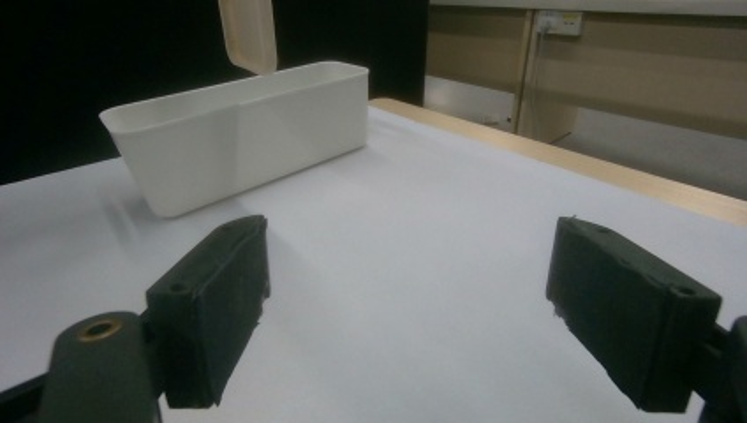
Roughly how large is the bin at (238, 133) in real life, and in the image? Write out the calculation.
Physical span ≈ 26.2 cm
Edge pixels: (128, 165), (367, 112)
Span in pixels = √((367 − 128)² + (165 − 112)²) = 245 px
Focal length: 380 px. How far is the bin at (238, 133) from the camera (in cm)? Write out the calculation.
Distance = focal length × physical span / span in pixels = 380 × 26.2 / 245 = 40.6 cm
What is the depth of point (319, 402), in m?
0.21
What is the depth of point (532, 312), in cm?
25.7
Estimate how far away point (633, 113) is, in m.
1.44
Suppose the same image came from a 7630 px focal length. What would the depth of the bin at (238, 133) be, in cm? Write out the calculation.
Distance = focal length × physical span / span in pixels = 7630 × 26.2 / 245 = 815.9 cm
